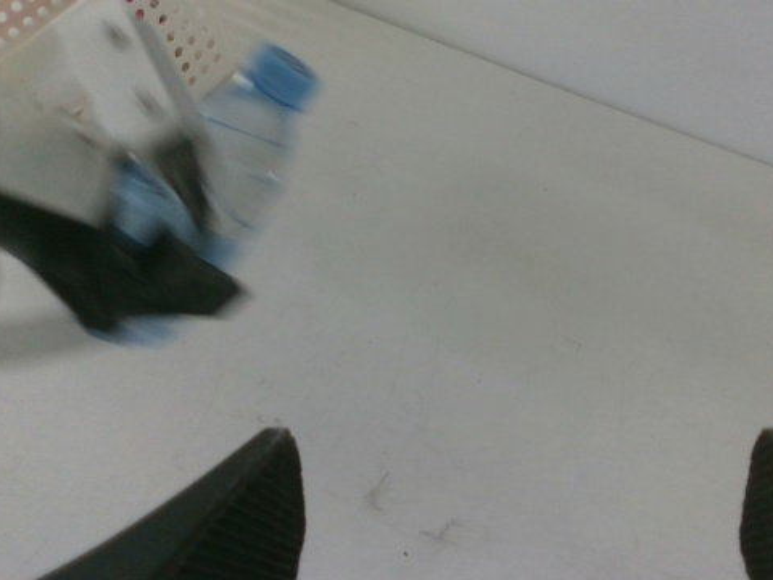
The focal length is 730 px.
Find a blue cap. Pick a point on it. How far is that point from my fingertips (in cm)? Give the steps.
Where the fingertips would meet: pixel (524, 483), depth ≈ 11.9 cm
Blue cap: pixel (284, 79), depth ≈ 31.4 cm
Forward = object depth − fingertip depth = 31.4 − 11.9 = 19.5 cm
Right of the fingertips ≈ -9.2 cm
Down from the fingertips ≈ -12.1 cm
Total distance = √(forward² + right² + down²) = √(19.5² + (-9.2)² + (-12.1)²) = 24.7 cm
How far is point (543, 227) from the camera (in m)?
0.571
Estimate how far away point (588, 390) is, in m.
0.495
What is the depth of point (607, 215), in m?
0.575
